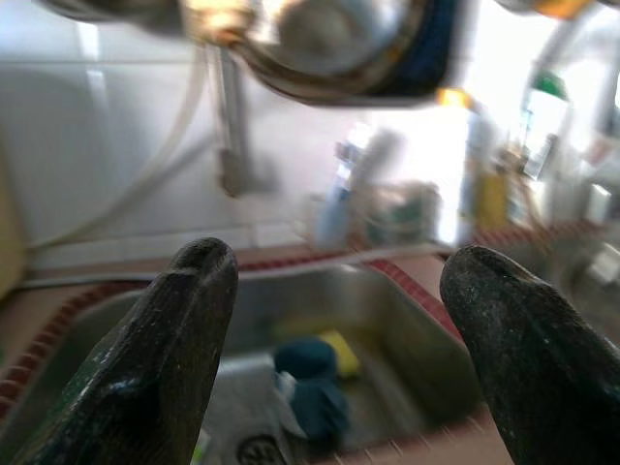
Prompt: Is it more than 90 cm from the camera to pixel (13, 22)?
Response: no

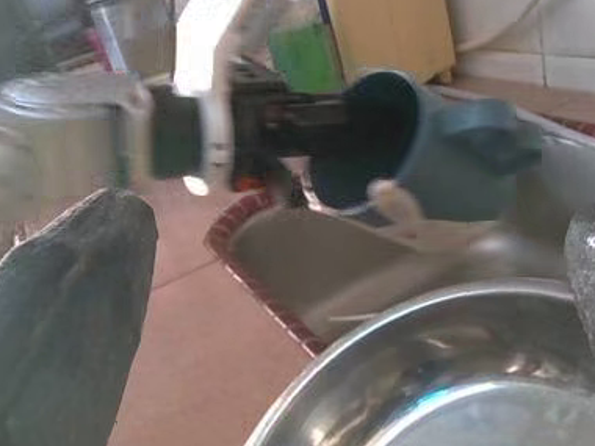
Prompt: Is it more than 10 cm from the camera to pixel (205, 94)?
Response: yes

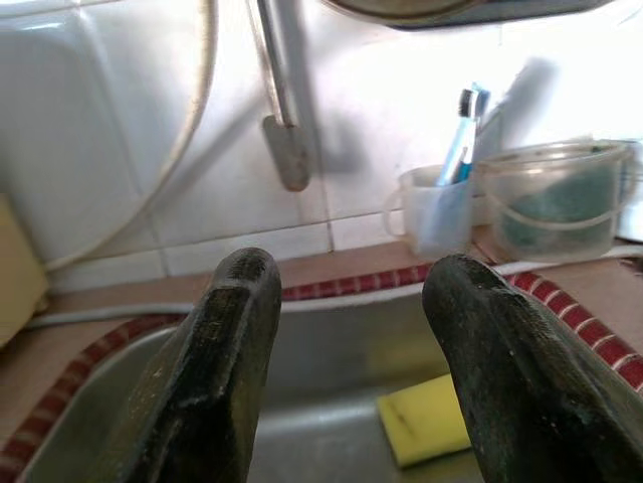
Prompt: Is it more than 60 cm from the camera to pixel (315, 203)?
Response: no

